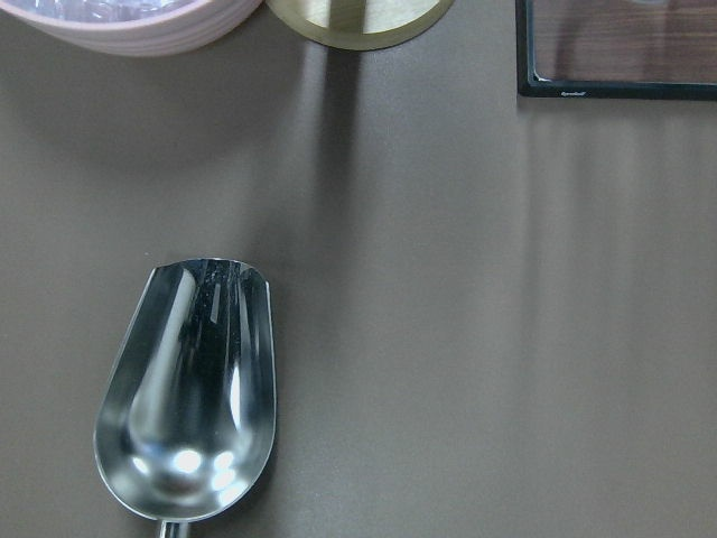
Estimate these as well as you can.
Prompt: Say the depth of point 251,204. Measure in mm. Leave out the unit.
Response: 333

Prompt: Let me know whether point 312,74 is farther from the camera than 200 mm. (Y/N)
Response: Y

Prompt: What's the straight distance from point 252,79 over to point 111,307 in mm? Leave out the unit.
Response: 172

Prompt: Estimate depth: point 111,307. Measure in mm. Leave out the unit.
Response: 325

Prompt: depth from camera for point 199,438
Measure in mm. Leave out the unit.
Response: 294

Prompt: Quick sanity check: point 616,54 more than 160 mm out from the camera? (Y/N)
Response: Y

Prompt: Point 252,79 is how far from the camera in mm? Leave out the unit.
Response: 339

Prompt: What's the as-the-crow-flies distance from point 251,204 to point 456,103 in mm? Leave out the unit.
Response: 150

